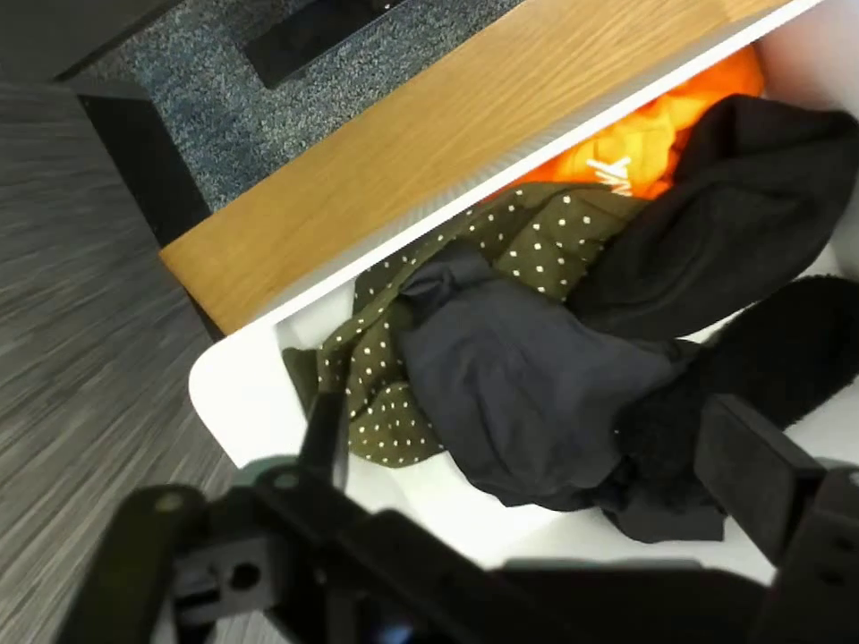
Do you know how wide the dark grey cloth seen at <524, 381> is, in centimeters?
approximately 15.8 cm

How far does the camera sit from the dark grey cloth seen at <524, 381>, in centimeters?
approximately 42.3 cm

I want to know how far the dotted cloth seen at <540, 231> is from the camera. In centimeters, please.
approximately 39.0 cm

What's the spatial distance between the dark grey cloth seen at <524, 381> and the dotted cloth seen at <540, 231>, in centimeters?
approximately 9.8 cm

